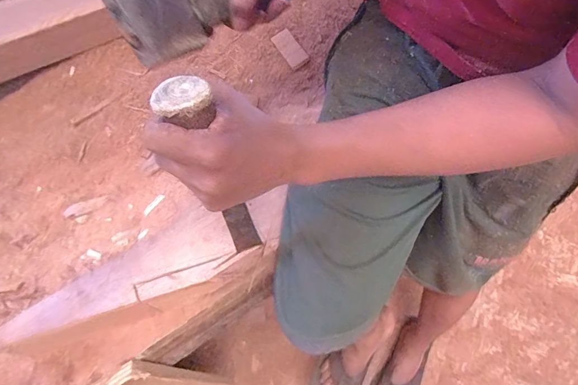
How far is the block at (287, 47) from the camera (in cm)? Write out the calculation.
Edge pixels: (277, 32), (302, 66)
Physical span ≈ 7.7 cm
Apparent span = √((302 − 277)² + (66 − 32)²) = 42 px
Focal length ≈ 370 px
Depth = focal length × physical span / apparent span = 370 × 7.7 / 42 = 67.8 cm
